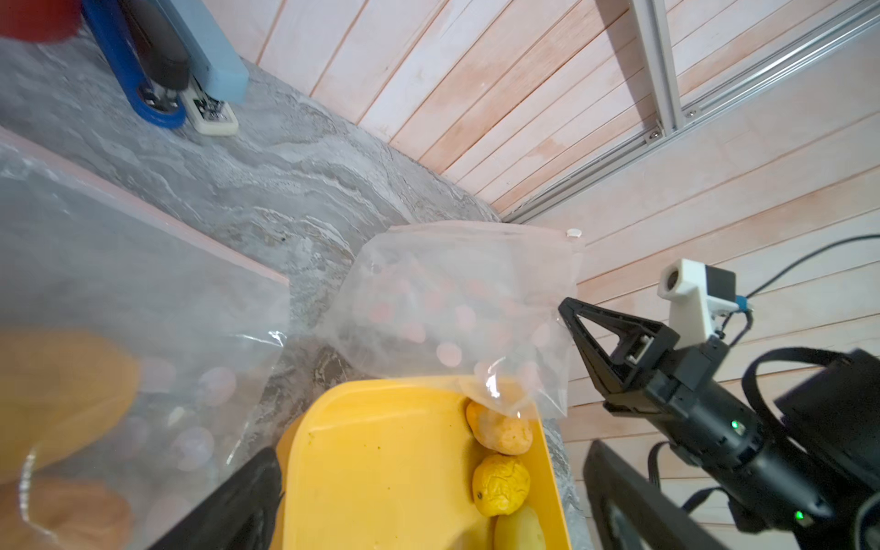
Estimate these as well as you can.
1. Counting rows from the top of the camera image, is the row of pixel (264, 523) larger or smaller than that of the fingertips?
The row number is larger for pixel (264, 523).
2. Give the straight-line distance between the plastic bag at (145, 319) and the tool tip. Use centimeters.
Right now, the plastic bag at (145, 319) is 23.4 centimetres from the gripper tips.
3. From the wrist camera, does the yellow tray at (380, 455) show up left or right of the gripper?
In this image, the yellow tray at (380, 455) sits on the gripper's left.
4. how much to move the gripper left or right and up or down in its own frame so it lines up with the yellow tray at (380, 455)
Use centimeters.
Aligning the claw with the yellow tray at (380, 455) in the end effector's frame takes 5.1 centimetres to the left and 19.3 centimetres down.
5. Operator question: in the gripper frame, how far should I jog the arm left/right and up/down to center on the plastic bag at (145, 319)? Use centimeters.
In the gripper frame, pointing the fingers straight at the plastic bag at (145, 319) calls for a shift of 20.0 centimetres to the left and 3.1 centimetres down.
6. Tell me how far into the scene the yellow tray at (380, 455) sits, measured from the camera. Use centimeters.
The camera sees the yellow tray at (380, 455) at a depth of 30.4 centimetres.
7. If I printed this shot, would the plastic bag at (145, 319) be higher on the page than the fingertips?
Yes.
